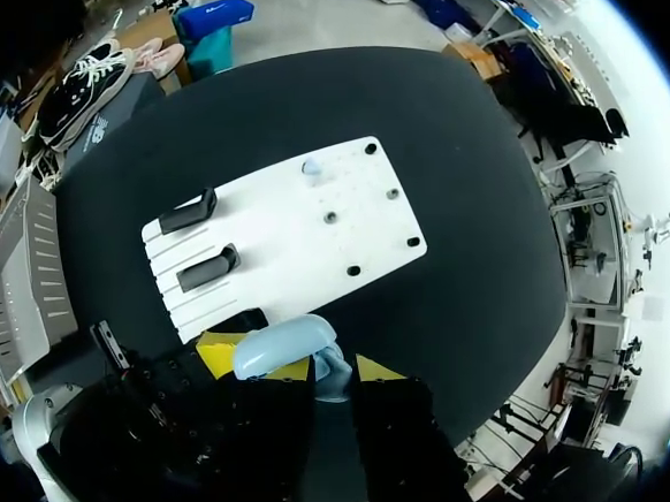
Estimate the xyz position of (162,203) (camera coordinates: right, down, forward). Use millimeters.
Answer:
(-194, -57, 222)

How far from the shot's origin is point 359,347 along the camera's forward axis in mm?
260

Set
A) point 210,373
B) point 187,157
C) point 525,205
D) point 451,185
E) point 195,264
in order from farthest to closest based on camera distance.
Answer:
point 525,205, point 451,185, point 187,157, point 195,264, point 210,373

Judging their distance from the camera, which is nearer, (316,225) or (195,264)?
(195,264)

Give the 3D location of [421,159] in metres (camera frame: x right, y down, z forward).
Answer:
(0.118, -0.126, 0.300)

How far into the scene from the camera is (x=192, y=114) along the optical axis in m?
0.236

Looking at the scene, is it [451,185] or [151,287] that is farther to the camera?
[451,185]

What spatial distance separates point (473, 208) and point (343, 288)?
23.1cm

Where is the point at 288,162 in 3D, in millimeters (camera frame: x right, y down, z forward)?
(-51, -97, 251)

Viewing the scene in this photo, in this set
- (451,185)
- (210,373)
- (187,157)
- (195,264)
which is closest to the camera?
(210,373)

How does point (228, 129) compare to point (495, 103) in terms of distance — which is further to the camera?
point (495, 103)

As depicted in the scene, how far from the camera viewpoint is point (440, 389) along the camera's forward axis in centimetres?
28.5

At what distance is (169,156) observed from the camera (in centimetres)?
22.7

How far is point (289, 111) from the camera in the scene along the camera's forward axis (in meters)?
0.264

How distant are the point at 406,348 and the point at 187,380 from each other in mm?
250

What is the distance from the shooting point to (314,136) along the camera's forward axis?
0.268 metres

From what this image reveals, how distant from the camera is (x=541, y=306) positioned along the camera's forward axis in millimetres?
358

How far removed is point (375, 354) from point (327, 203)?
0.181 metres

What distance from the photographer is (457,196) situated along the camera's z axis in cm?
31.0

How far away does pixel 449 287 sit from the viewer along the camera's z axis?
0.294m

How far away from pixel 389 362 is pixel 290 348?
0.715ft

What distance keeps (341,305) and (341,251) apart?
0.059 m

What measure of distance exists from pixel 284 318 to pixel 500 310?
33.2cm
